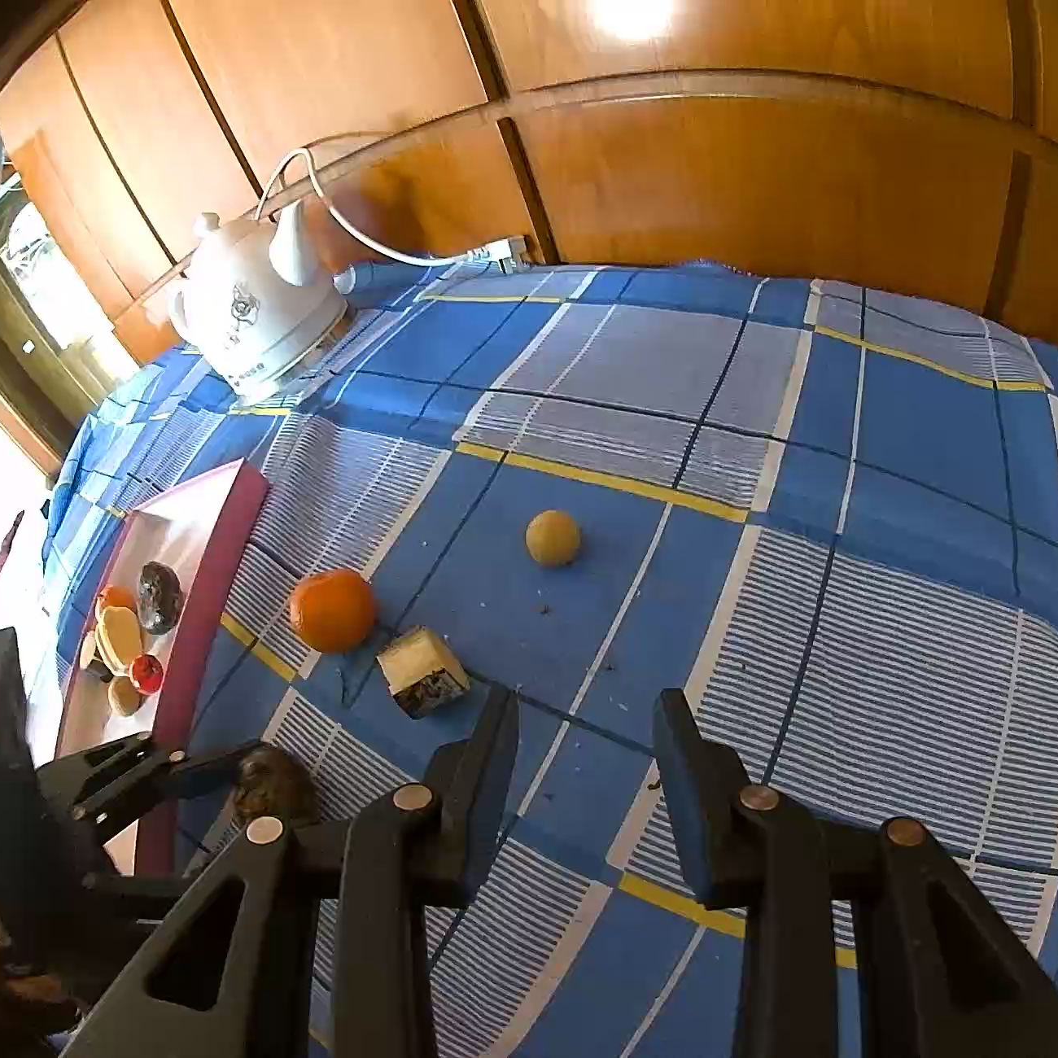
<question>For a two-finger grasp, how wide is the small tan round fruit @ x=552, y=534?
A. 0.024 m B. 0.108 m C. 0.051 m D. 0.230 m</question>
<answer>A</answer>
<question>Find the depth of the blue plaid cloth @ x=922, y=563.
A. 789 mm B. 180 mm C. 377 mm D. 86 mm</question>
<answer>B</answer>
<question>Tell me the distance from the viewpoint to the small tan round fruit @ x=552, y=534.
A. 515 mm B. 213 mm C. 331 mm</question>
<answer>B</answer>
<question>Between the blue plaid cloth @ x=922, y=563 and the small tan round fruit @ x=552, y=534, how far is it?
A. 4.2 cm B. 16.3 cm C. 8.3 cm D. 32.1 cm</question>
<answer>B</answer>
